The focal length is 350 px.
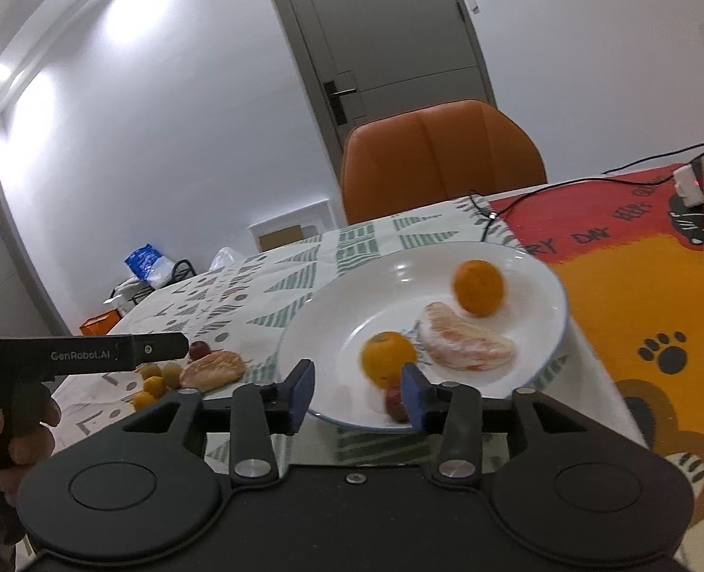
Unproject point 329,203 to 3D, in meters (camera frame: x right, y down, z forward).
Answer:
(-0.114, -0.421, 1.753)

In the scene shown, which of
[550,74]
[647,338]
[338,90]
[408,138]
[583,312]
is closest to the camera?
[647,338]

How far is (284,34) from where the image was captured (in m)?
1.369

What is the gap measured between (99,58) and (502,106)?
2356 mm

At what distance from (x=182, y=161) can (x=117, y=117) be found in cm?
57.3

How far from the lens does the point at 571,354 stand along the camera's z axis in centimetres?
18.9

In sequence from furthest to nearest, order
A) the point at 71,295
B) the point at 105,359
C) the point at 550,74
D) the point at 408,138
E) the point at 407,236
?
1. the point at 71,295
2. the point at 550,74
3. the point at 408,138
4. the point at 407,236
5. the point at 105,359

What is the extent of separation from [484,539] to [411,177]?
2.593 feet

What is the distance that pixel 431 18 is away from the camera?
4.250 ft

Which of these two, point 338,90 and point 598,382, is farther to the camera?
point 338,90

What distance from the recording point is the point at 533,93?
3.471 feet

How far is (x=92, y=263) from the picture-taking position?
2.008m

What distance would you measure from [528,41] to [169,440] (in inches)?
55.12

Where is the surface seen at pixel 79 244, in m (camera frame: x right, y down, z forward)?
(-1.985, -0.296, 1.948)

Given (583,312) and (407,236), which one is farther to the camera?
(407,236)

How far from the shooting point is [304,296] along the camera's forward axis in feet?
1.298

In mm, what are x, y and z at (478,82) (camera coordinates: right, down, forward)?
(622, -1007, 1430)

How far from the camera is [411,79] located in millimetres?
1454

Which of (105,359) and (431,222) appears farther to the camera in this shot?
(431,222)

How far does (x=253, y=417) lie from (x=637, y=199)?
1.724 feet

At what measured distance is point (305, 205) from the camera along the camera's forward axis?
5.790 feet

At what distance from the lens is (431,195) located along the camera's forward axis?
779 mm

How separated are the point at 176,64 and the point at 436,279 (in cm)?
193.8
